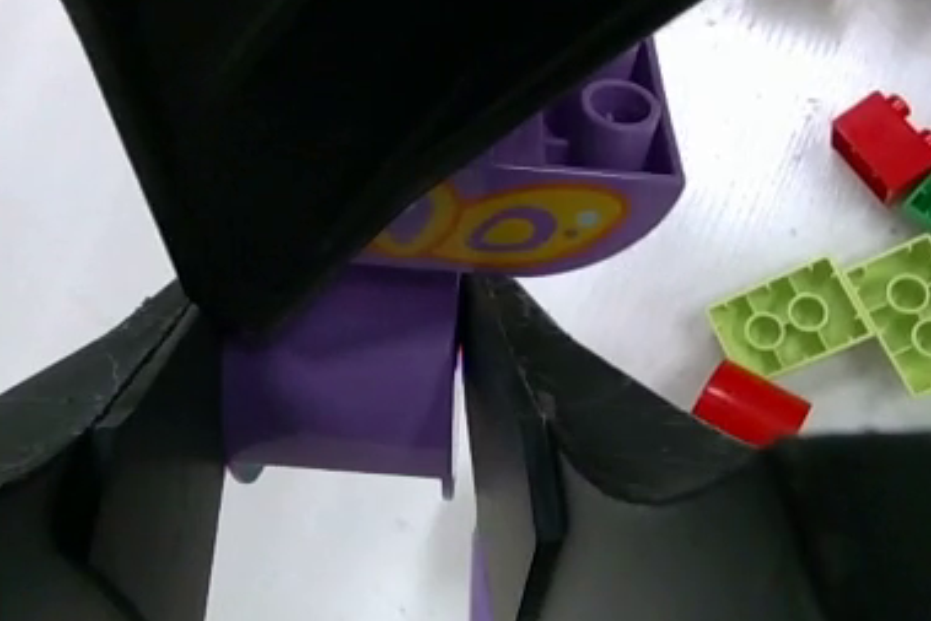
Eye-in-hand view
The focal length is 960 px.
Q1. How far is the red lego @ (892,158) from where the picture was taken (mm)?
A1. 326 millimetres

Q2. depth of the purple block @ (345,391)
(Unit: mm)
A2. 132 millimetres

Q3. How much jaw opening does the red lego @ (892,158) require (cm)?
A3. 3.2 centimetres

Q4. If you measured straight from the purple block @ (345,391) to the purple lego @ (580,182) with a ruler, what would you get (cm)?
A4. 4.5 centimetres

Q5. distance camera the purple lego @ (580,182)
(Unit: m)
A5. 0.110 metres

